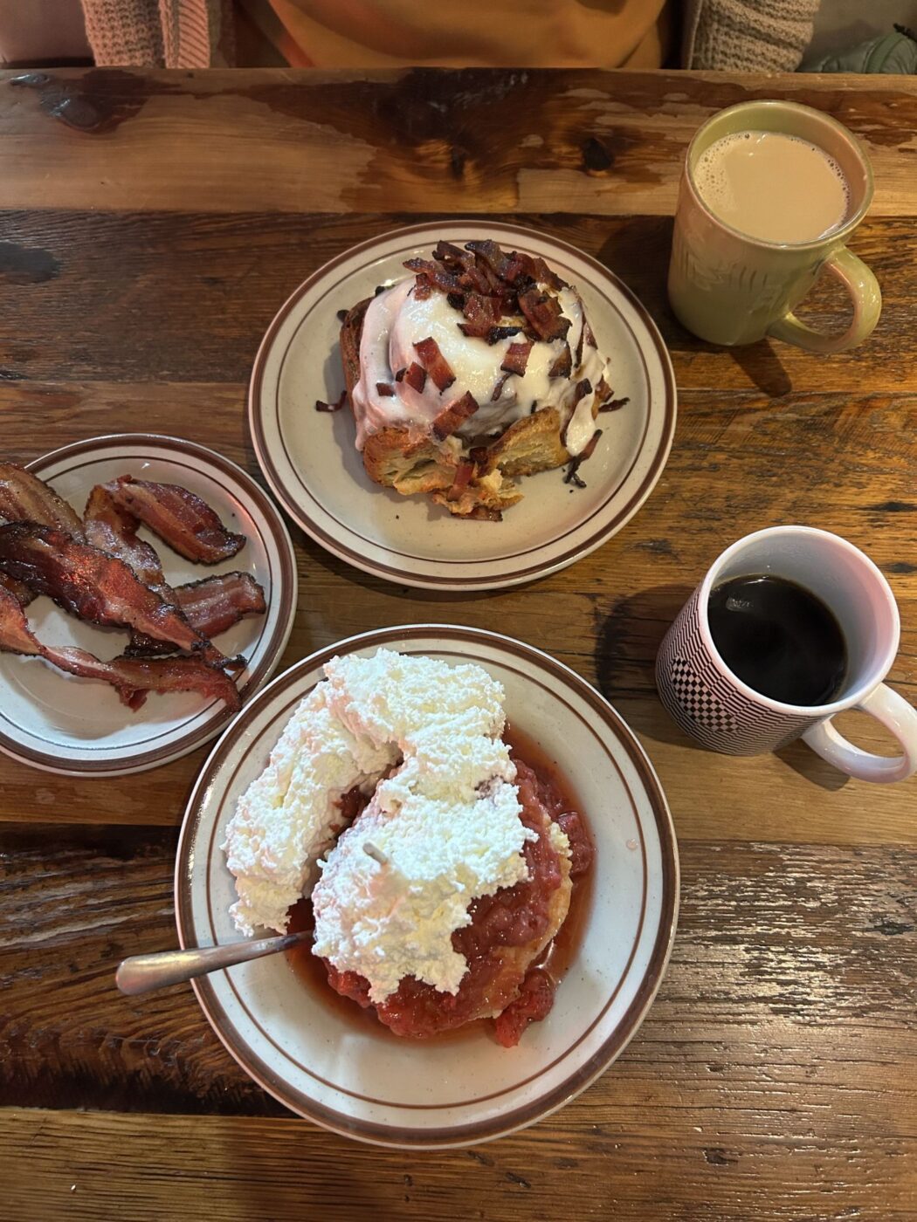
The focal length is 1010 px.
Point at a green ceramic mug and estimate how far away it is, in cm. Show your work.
Location: (769, 271)
Opposite edges: (752, 341), (794, 101)
Size in pixels = √((794 − 752)² + (341 − 101)²) = 244 px
Actual size ≈ 12.5 cm
Distance from the camera = focal length × actual size ÷ size in pixels = 1010 × 12.5 ÷ 244 = 51.7 cm
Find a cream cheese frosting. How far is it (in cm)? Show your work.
Location: (468, 369)
Opposite edges: (361, 354), (596, 387)
Size in pixels = √((596 − 361)² + (387 − 354)²) = 237 px
Actual size ≈ 11.7 cm
Distance from the camera = focal length × actual size ÷ size in pixels = 1010 × 11.7 ÷ 237 = 49.9 cm
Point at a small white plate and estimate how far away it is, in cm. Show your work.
Location: (472, 1060)
Opposite edges: (266, 1090), (637, 745)
Size in pixels = √((637 − 266)² + (1090 − 745)²) = 507 px
Actual size ≈ 21.8 cm
Distance from the camera = focal length × actual size ÷ size in pixels = 1010 × 21.8 ÷ 507 = 43.4 cm
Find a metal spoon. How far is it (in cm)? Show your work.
Location: (196, 962)
Opposite edges: (115, 979), (311, 935)
Size in pixels = √((311 − 115)² + (979 − 935)²) = 201 px
Actual size ≈ 8.2 cm
Distance from the camera = focal length × actual size ÷ size in pixels = 1010 × 8.2 ÷ 201 = 41.2 cm
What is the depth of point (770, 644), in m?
0.468
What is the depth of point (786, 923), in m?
0.468
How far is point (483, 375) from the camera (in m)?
0.490
